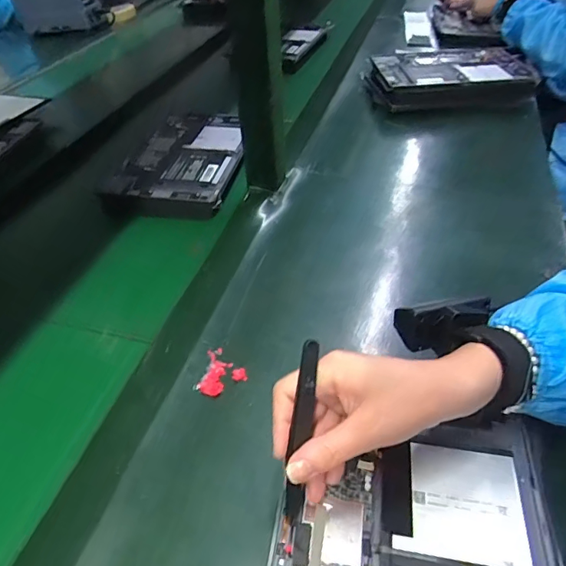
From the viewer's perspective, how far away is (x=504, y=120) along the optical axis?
0.79 meters

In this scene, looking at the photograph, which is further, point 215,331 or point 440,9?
point 440,9

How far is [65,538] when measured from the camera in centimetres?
32.5

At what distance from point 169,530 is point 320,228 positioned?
37.2 centimetres

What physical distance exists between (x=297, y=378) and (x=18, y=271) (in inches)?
19.66

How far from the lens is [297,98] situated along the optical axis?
1.07 m

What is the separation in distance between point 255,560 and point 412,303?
282 mm

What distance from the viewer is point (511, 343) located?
309 mm

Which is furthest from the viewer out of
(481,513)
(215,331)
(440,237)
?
(440,237)

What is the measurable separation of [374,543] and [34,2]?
1563mm

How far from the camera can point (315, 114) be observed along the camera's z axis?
1.00 m

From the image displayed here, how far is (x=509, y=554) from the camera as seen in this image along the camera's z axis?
28.9cm

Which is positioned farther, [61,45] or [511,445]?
[61,45]

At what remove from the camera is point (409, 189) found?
63.8 cm

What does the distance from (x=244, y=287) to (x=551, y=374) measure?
29.7 cm

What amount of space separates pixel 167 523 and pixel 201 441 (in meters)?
0.06

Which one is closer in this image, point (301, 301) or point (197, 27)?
point (301, 301)

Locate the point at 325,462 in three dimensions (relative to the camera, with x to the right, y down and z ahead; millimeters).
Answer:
(25, 104, 273)

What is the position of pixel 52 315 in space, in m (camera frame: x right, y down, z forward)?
(-0.289, 0.041, 0.592)

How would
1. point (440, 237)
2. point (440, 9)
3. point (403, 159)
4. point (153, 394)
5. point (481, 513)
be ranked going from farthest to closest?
1. point (440, 9)
2. point (403, 159)
3. point (440, 237)
4. point (153, 394)
5. point (481, 513)

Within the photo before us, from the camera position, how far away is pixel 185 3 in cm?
139.9

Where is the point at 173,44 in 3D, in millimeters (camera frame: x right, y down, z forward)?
(-338, -739, 1461)

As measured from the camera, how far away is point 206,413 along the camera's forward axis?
39.0cm
